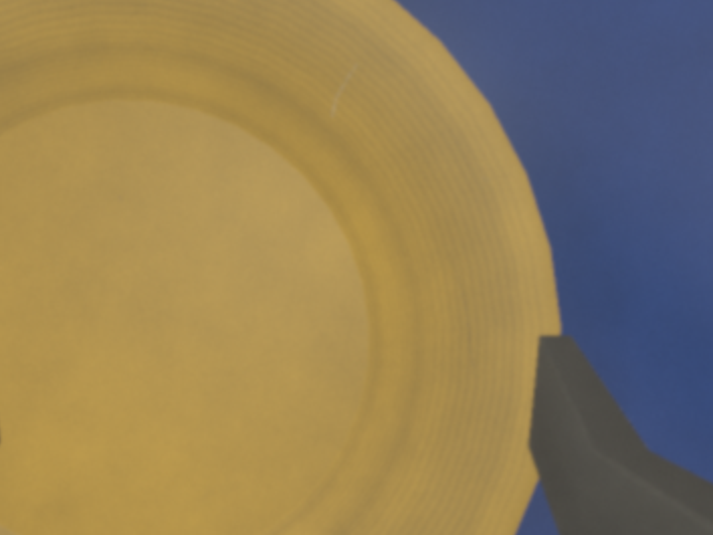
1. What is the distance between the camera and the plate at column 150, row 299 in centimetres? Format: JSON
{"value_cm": 21.4}
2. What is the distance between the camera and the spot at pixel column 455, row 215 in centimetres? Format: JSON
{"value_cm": 20.2}
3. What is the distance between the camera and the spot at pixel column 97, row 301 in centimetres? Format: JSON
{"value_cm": 21.4}
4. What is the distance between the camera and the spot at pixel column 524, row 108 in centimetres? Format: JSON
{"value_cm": 21.0}
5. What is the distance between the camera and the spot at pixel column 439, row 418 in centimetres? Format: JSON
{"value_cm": 21.0}
